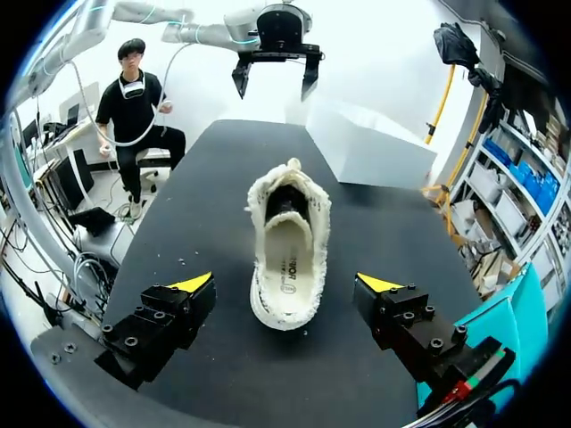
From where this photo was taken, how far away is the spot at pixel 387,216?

358 millimeters

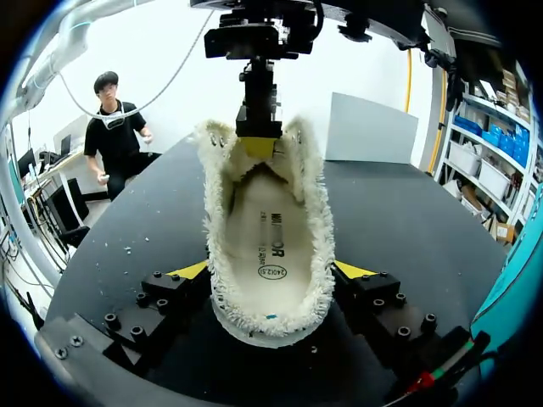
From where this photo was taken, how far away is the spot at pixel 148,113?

1132 millimeters

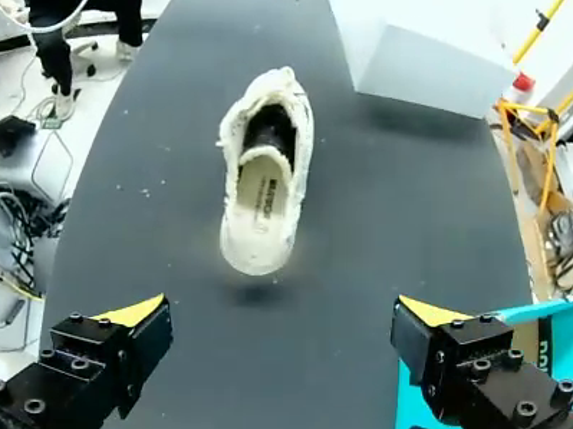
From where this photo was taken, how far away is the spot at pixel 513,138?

1609 millimeters

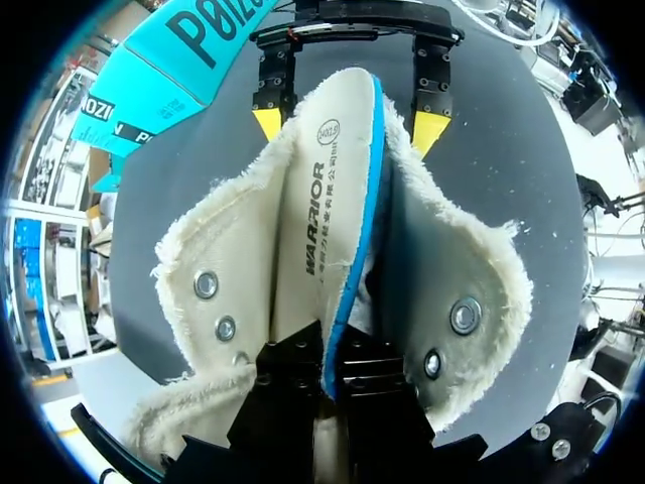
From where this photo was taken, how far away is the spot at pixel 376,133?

75 millimeters

